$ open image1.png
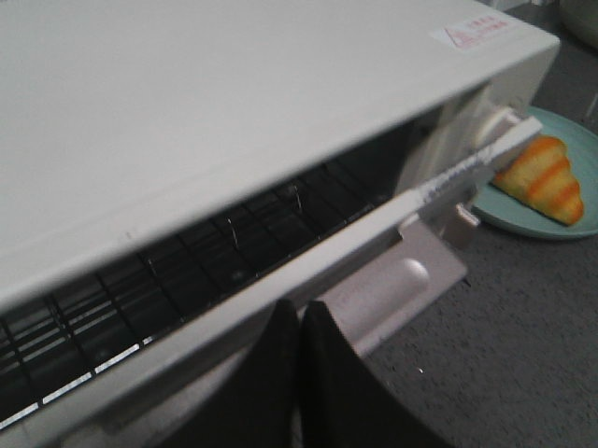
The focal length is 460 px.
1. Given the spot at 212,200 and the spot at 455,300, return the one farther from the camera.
the spot at 455,300
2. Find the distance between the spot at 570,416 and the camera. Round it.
30 centimeters
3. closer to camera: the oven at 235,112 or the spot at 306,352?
the spot at 306,352
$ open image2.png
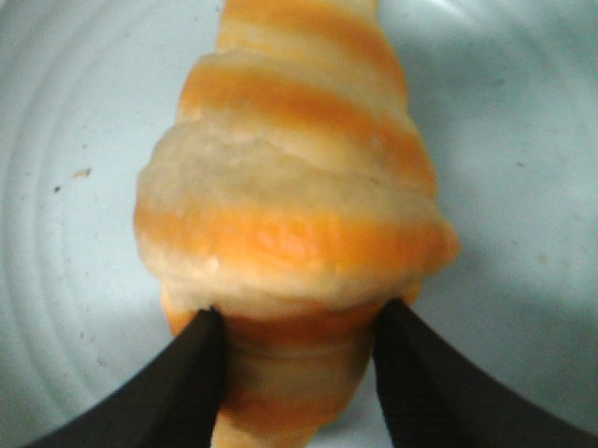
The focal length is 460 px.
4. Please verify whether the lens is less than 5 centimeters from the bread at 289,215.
no
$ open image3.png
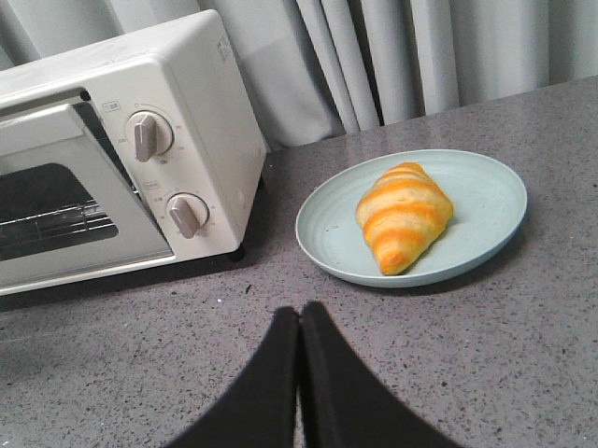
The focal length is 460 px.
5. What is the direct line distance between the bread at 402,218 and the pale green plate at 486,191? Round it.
10 centimeters
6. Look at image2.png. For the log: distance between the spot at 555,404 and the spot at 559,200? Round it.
6 centimeters
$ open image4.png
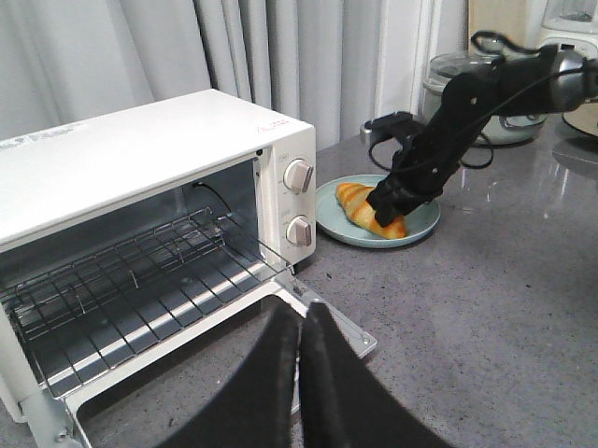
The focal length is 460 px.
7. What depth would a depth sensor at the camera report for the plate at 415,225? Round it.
68 centimeters
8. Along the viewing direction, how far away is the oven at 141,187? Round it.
39 centimeters
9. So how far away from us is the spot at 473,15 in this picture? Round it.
106 centimeters
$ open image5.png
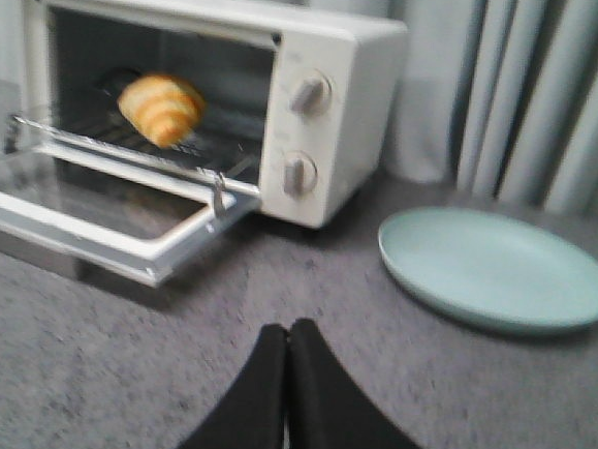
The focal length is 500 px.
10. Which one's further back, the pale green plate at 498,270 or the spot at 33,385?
the pale green plate at 498,270
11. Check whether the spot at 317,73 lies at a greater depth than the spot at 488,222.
no
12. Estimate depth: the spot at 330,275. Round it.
45 centimeters
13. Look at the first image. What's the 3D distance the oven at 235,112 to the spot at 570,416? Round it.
30 centimeters
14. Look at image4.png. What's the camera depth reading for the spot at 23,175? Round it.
41 centimeters
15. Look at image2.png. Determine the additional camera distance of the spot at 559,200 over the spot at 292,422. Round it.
3 centimeters
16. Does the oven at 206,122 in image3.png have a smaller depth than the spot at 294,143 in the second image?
no
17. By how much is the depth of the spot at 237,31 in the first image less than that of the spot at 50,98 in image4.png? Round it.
39 centimeters
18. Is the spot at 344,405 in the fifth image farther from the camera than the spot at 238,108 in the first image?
no
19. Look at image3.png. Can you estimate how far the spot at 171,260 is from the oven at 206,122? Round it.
13 centimeters
